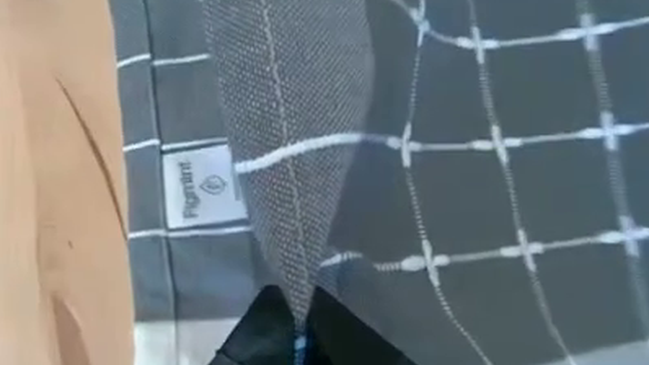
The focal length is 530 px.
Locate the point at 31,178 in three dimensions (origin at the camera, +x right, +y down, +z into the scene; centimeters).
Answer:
(-10.4, -0.2, 17.6)

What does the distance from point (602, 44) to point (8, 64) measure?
0.630 feet

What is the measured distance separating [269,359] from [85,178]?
5.27 inches

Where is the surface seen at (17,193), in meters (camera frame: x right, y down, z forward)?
(-0.110, 0.003, 0.175)

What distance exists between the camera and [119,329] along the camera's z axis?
0.545 feet

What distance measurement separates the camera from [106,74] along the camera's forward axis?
0.585ft

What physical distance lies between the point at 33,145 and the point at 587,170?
0.579ft

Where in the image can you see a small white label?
(199, 189)

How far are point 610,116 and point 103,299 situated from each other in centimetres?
16.3

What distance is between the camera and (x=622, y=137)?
158 millimetres

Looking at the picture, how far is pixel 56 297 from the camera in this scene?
17.0cm

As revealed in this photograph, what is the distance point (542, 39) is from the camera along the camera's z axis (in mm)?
163

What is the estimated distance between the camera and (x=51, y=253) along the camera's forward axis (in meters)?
0.173

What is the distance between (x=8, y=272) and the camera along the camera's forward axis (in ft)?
0.565

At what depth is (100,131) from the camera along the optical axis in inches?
6.93
